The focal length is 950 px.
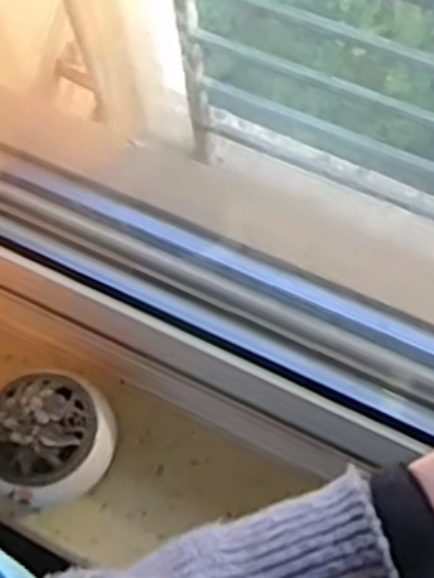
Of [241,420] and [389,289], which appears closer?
[241,420]

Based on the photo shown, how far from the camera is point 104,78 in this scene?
1707mm

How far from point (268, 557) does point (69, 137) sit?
1.440 ft

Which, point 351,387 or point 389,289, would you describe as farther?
point 389,289

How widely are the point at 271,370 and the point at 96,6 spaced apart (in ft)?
3.578

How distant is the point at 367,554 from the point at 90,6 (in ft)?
4.570

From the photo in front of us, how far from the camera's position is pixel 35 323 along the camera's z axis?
714mm

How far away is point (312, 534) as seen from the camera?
14.82 inches

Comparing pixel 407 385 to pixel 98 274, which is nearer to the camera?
pixel 407 385

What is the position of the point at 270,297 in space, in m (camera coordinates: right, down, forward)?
(0.038, 0.006, 0.680)

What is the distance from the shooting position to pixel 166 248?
69.9 cm

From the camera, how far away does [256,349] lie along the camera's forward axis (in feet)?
2.258

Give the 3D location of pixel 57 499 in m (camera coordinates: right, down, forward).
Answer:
(-0.104, 0.137, 0.623)

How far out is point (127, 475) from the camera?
656 millimetres

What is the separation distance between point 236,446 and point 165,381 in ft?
0.243

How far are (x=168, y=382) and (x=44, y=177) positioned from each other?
18.6 cm

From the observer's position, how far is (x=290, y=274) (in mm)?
677

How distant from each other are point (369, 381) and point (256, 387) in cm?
8.3

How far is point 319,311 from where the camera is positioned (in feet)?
2.193

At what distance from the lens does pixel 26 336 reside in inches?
27.83

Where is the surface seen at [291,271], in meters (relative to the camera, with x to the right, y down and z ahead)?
(0.053, -0.013, 0.677)
